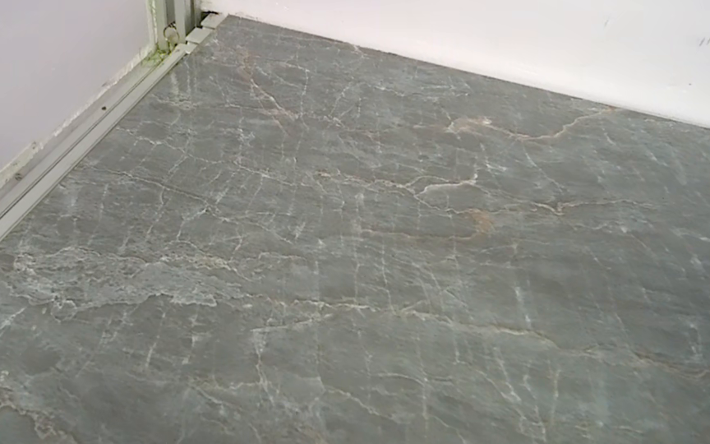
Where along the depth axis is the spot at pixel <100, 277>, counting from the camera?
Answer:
0.244 metres
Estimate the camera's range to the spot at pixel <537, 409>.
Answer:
0.236 metres
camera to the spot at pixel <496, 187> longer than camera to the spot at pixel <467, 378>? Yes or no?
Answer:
Yes
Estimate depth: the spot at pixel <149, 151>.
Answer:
0.311 metres
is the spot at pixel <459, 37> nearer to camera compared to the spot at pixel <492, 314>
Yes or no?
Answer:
No
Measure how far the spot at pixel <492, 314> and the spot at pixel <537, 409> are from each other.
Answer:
0.045 metres
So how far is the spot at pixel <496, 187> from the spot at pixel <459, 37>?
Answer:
0.161 metres
